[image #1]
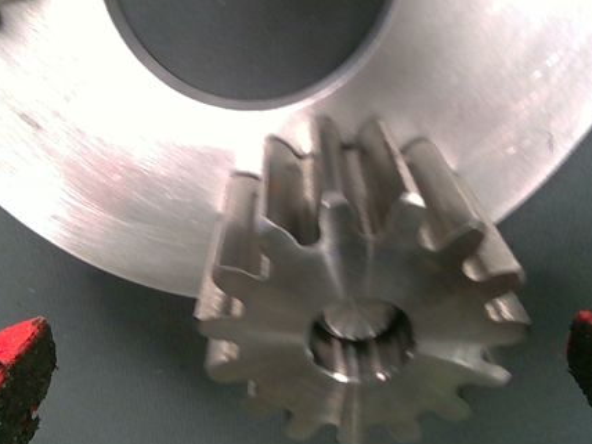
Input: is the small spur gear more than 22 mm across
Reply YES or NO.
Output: YES
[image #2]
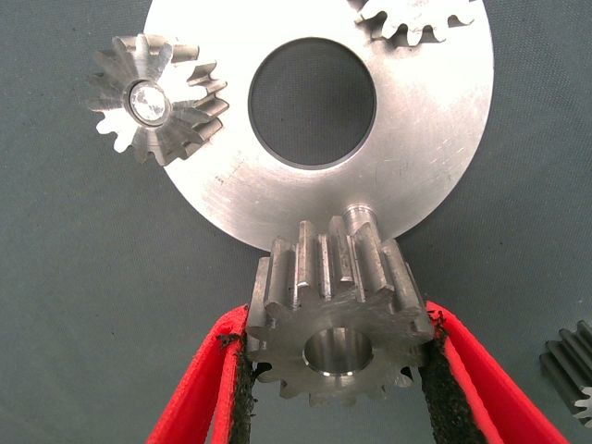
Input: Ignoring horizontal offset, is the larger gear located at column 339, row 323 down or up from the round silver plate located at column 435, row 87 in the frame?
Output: Down
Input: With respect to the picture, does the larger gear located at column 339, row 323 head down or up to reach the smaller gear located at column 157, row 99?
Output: Up
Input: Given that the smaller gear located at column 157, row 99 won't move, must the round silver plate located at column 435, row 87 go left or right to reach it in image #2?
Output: Left
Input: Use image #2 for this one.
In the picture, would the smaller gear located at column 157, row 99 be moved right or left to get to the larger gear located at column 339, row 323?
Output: Right
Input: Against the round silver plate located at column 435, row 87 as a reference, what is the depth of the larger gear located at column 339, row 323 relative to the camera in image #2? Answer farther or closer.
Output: Closer
